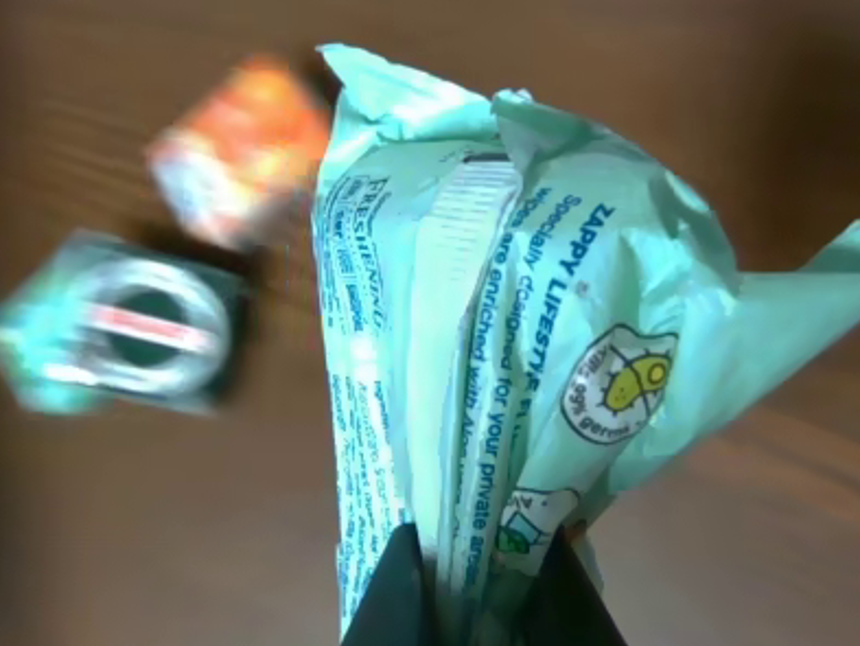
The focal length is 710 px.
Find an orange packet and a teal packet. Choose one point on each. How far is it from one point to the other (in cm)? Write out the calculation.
Orange packet: pixel (233, 158), depth ≈ 30.3 cm
Teal packet: pixel (554, 333), depth ≈ 7.7 cm
Difference across the image ≈ 12.8 cm
Depth difference = 30.3 - 7.7 = 22.6 cm
Distance = sqrt(difference across the image^2 + depth difference^2) = sqrt(12.8^2 + 22.6^2) = 26.0 cm
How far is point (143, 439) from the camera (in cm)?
33.5
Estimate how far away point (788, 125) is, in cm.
26.0
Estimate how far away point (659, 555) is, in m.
0.25
